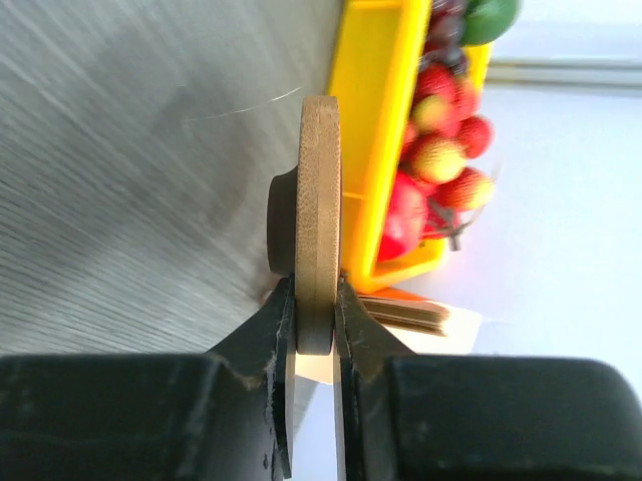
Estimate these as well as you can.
The surface at (x=392, y=323): more than 10 cm from the lens or not?
Answer:
Yep
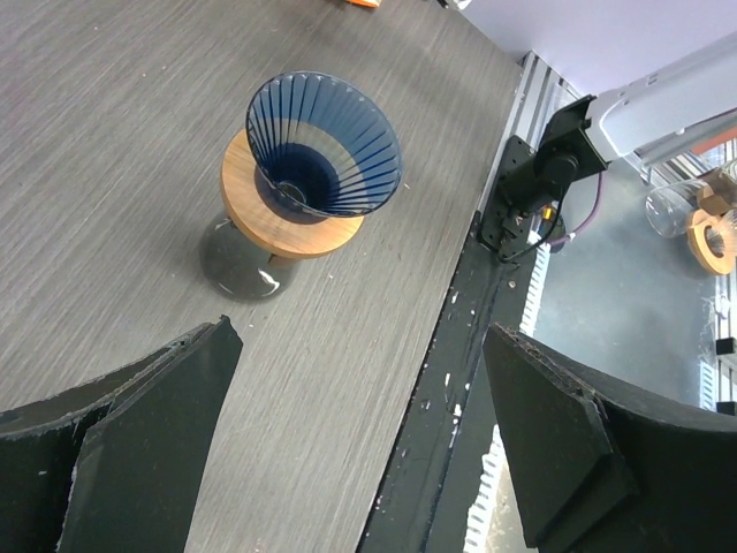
The surface at (x=395, y=72): more than 100 cm from the lens or not?
Answer:
Nope
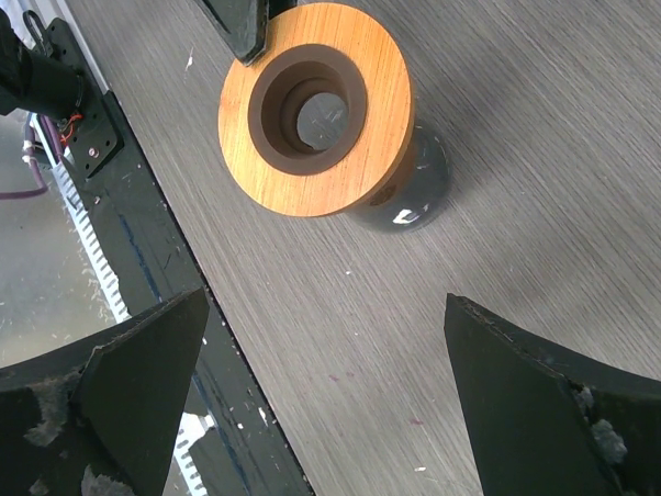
The surface at (x=119, y=376): more than 4 cm from the lens or not?
Answer:
Yep
